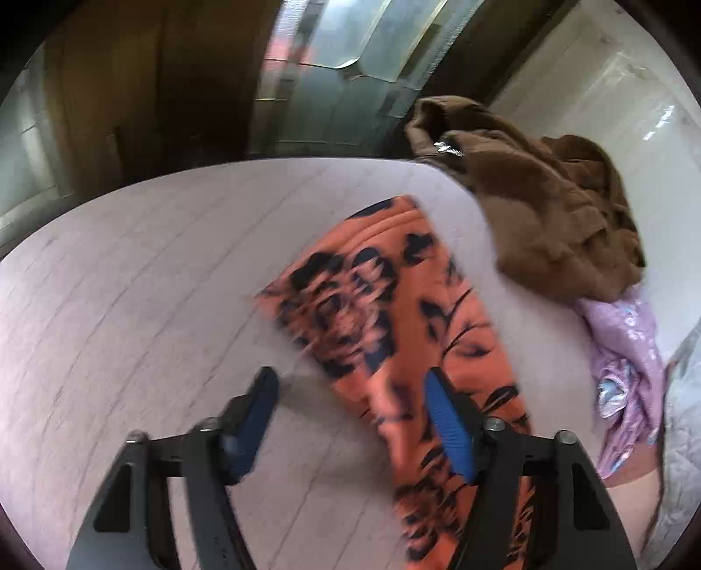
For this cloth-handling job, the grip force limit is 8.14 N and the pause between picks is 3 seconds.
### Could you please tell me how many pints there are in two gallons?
16 pints

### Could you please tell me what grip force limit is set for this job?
The grip force limit is set to 8.14 N.

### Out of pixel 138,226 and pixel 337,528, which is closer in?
pixel 337,528

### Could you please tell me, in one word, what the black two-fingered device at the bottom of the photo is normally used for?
Gripping

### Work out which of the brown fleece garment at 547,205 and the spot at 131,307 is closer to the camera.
spot at 131,307

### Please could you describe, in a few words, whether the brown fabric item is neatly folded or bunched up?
Loosely bunched up

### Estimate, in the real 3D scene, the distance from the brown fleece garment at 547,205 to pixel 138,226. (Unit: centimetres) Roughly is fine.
36

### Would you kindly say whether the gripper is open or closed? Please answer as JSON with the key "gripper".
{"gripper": "open"}

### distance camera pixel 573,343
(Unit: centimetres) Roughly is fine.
23

